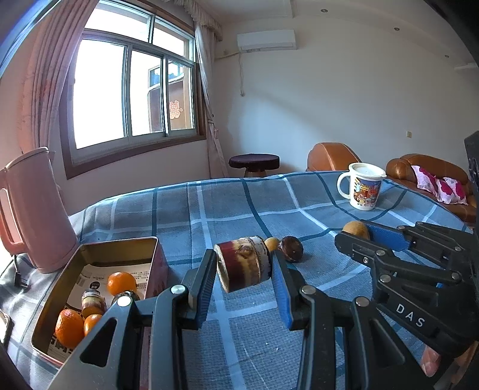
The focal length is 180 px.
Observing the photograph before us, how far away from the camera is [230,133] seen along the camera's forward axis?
8.360 ft

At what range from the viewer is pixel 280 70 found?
1.983 m

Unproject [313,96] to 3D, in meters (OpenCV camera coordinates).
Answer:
(0.980, -1.482, 2.034)

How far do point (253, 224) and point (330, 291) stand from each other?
0.195 meters

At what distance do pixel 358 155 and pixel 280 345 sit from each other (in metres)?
2.760

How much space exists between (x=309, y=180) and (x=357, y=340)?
442mm

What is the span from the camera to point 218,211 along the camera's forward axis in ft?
1.248

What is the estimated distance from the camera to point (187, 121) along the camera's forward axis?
2127 mm

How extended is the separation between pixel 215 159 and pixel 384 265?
2521 millimetres

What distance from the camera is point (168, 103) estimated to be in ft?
5.232

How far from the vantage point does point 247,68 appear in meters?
2.075

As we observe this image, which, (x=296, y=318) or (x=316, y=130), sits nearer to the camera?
(x=296, y=318)

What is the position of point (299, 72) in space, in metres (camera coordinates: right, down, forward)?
(0.788, -1.821, 1.936)

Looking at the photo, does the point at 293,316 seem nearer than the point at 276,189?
Yes

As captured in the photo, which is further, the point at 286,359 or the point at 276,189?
the point at 276,189

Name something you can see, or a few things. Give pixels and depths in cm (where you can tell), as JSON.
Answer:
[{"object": "gold tin box", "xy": [54, 303]}, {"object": "dark brown fruit", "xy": [292, 248], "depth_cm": 24.7}, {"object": "lidded cartoon mug", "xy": [364, 186], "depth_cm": 35.7}, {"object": "small tan fruit", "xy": [272, 243], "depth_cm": 26.6}, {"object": "pink kettle", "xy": [33, 207]}]

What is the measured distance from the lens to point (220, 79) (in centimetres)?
222.3

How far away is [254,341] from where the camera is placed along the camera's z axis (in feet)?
0.470
